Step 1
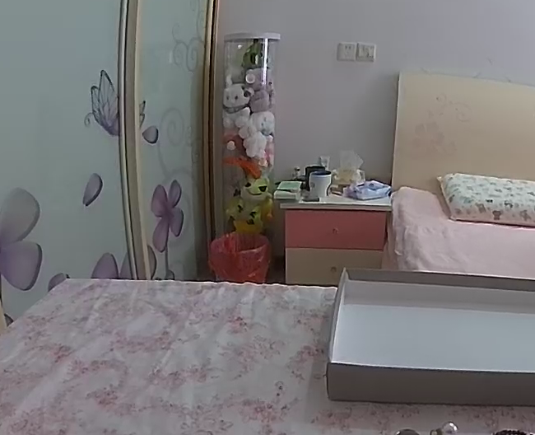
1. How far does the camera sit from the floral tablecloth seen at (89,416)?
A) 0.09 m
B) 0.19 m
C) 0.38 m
C
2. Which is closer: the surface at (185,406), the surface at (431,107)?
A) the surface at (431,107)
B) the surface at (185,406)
B
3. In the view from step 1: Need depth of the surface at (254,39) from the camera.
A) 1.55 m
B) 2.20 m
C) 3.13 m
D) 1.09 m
B
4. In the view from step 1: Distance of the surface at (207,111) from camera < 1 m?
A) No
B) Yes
A
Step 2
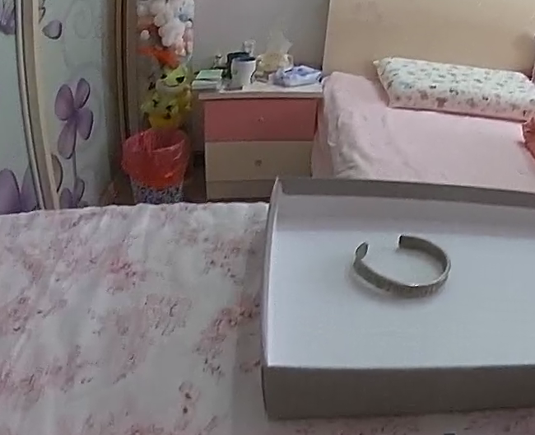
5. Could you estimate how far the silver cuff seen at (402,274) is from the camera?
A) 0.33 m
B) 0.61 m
A
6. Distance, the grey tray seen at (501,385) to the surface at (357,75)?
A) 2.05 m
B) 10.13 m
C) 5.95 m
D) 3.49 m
A
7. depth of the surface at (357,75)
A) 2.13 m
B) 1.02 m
A
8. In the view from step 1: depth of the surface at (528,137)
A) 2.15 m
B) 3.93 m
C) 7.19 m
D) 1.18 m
A
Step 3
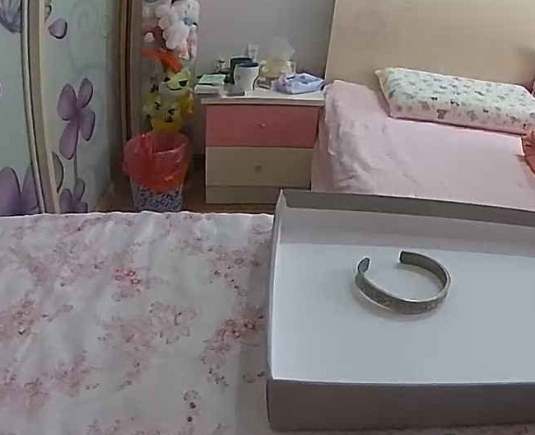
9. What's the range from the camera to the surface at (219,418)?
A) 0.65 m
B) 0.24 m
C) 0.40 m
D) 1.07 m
B
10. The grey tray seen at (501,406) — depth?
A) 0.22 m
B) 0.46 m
A
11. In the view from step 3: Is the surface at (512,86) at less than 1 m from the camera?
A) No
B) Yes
A
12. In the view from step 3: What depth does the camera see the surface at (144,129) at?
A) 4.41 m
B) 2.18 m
B
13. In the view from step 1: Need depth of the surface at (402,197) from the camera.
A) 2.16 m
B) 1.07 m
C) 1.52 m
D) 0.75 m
A
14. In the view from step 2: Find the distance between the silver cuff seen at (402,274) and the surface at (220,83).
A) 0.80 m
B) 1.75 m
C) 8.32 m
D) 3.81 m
B
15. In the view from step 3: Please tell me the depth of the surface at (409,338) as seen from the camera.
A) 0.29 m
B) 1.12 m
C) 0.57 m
A
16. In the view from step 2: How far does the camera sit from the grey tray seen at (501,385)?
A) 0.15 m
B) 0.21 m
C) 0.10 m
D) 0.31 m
B
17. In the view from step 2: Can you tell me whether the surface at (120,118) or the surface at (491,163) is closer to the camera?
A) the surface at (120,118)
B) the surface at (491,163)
B
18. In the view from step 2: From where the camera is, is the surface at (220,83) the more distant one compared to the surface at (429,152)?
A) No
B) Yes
B
